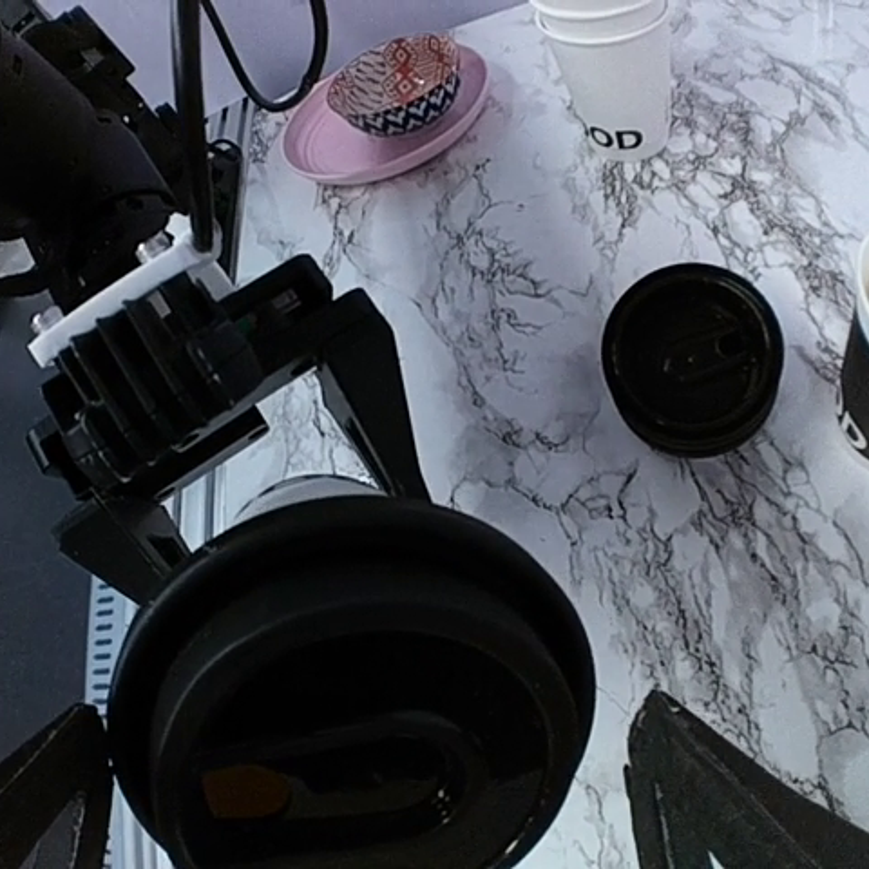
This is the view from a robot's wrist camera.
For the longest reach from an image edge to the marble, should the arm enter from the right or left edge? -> left
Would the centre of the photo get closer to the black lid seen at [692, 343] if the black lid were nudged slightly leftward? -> yes
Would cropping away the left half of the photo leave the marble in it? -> yes
